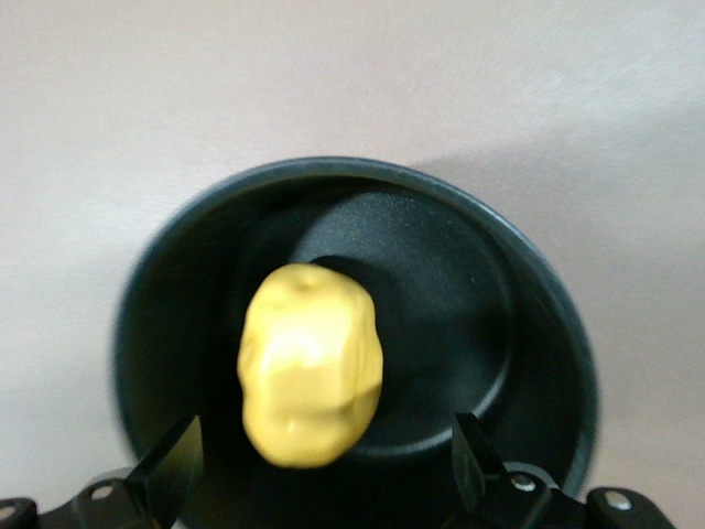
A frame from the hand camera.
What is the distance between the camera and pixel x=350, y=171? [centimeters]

About 12 cm.

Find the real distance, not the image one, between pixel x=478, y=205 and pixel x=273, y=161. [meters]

Just about 0.12 m.

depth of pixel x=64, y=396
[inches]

It's about 11 in away.

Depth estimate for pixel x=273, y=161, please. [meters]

About 0.22 m.

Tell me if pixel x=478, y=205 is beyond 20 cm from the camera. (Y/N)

N.

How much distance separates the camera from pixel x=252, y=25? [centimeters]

It's 21 cm away.

